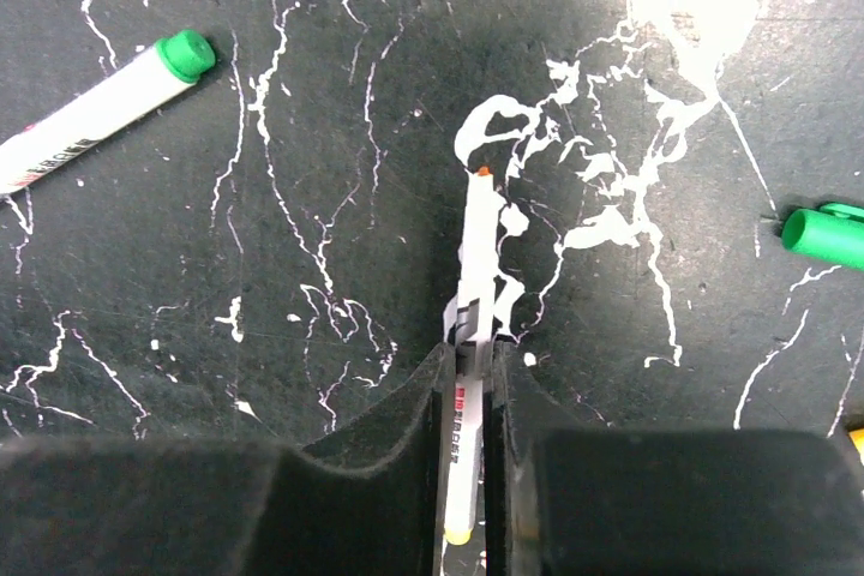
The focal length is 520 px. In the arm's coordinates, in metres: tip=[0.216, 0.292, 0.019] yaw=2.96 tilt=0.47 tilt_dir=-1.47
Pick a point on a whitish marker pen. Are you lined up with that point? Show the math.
Whitish marker pen: pixel (165, 71)
Spot straight below the gripper: (471, 353)
Offset right in the image ≈ -0.068 m
Offset up in the image ≈ 0.074 m
Image right, in the arm's axes = (cos(yaw), sin(yaw)) = (cos(2.96), sin(2.96)) = (-0.984, 0.181)
Image up, in the arm's axes = (-sin(yaw), cos(yaw)) = (-0.181, -0.984)
Move = offset right * image right + offset up * image up = -0.068 * (-0.984, 0.181) + 0.074 * (-0.181, -0.984) = (0.054, -0.085) m
Target = tip + move = (0.216, 0.292) + (0.054, -0.085) = (0.270, 0.207) m
Length of the move = sqrt(0.054^2 + (-0.085)^2) = 0.101 m
Lined up (within 0.02 m)? 0.101 >= 0.02, so no
